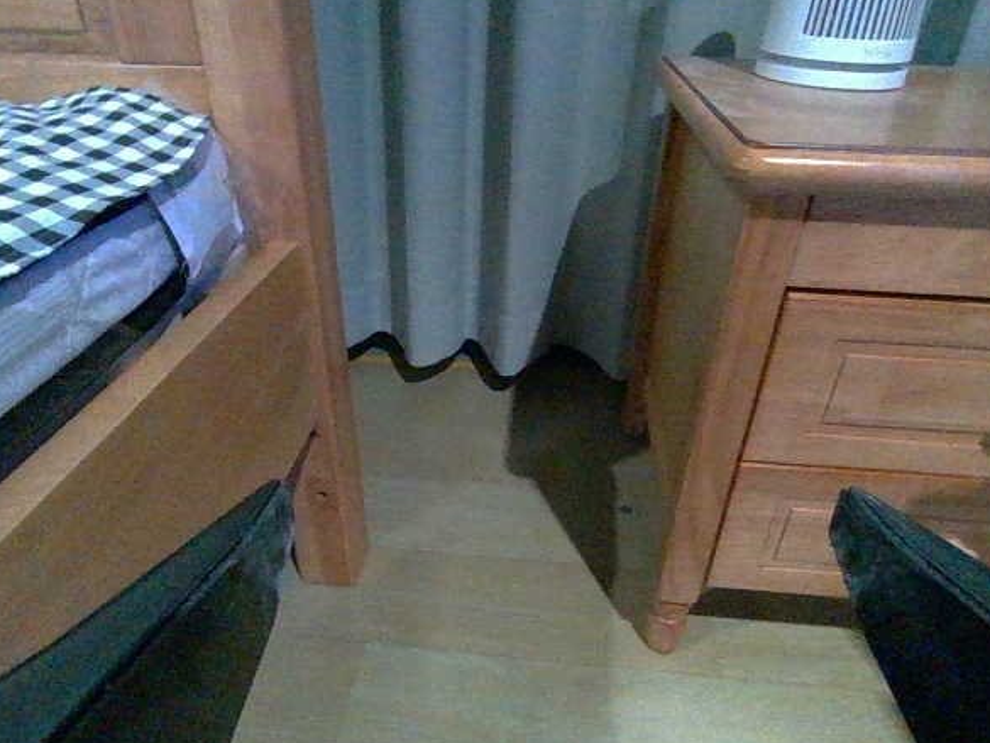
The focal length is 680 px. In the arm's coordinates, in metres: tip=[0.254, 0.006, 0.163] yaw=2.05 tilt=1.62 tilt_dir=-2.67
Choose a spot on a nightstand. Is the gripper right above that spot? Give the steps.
Nightstand: pixel (769, 141)
Spot straight below the gripper: below the image
Gap right in the image ≈ 0.152 m
Gap up in the image ≈ 0.329 m
Image right, in the arm's axes = (cos(yaw), sin(yaw)) = (cos(2.05), sin(2.05)) = (-0.461, 0.887)
Image up, in the arm's axes = (-sin(yaw), cos(yaw)) = (-0.887, -0.461)
Move = gap right * image right + gap up * image up = 0.152 * (-0.461, 0.887) + 0.329 * (-0.887, -0.461) = (-0.362, -0.017) m
Goal = tip + move = (0.254, 0.006) + (-0.362, -0.017) = (-0.108, -0.011) m
Distance to move = sqrt((-0.362)^2 + (-0.017)^2) = 0.362 m
Lined up (within 0.02 m)? 0.362 >= 0.02, so no
